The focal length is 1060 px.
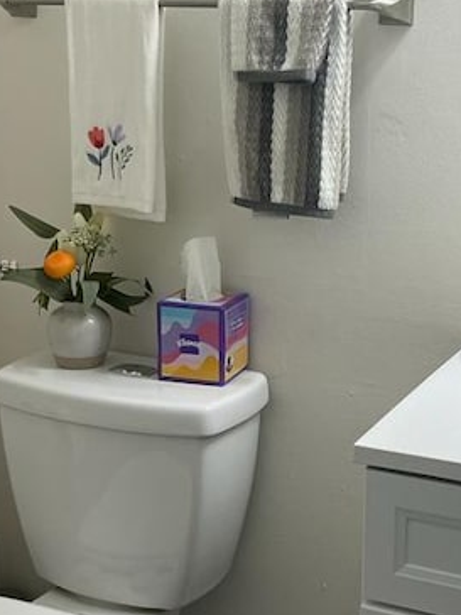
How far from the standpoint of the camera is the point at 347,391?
1.75 metres

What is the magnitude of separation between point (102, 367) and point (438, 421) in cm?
70

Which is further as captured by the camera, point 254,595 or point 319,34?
point 254,595

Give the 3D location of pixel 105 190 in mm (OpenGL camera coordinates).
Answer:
(-206, 196, -1779)

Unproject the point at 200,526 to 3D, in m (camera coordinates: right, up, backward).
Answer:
(-0.05, -0.35, -1.72)

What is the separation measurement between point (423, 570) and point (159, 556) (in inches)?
22.8

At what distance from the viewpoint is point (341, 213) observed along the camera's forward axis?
1688 millimetres

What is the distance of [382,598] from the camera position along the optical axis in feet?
4.24

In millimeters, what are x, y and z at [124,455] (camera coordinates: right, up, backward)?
(-164, -231, -1692)

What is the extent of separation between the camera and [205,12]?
174 centimetres

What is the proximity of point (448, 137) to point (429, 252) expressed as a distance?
18cm

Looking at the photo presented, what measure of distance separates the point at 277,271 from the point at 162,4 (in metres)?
0.47

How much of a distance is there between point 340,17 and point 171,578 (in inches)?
36.2

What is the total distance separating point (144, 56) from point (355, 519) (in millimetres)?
841

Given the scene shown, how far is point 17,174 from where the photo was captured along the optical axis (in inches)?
78.3

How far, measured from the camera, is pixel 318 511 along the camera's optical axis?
5.96 ft

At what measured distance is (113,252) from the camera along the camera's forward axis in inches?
75.6

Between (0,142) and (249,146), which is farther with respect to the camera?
(0,142)

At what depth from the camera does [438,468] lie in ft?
3.95

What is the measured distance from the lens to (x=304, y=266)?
1.74 meters
